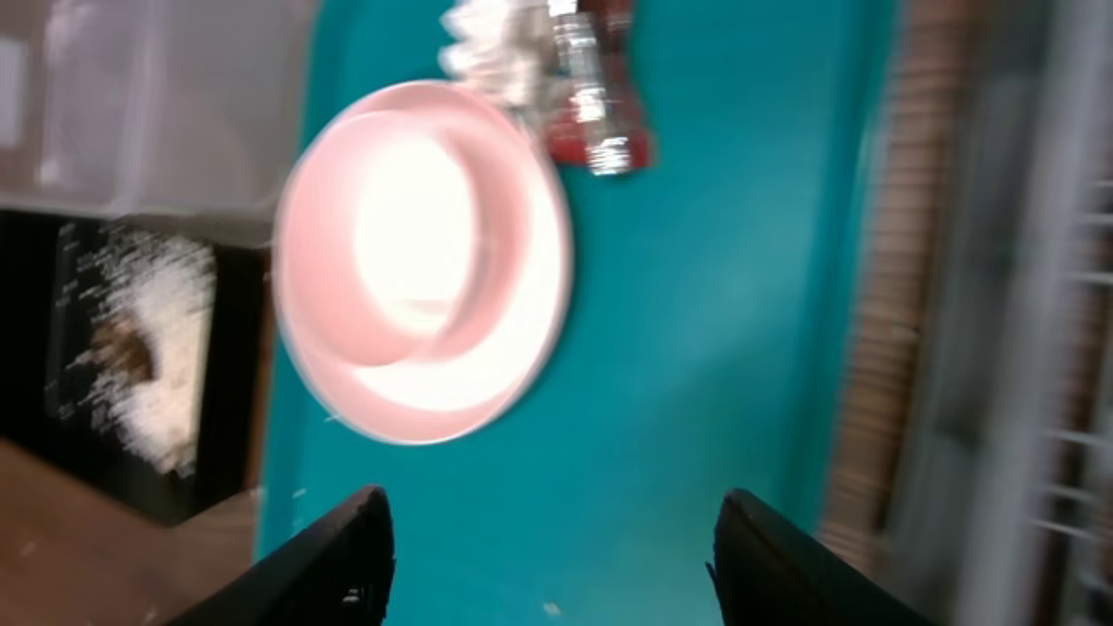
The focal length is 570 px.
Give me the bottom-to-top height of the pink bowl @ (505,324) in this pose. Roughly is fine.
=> ~5 cm
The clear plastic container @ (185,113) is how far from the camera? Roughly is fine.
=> ~27 cm
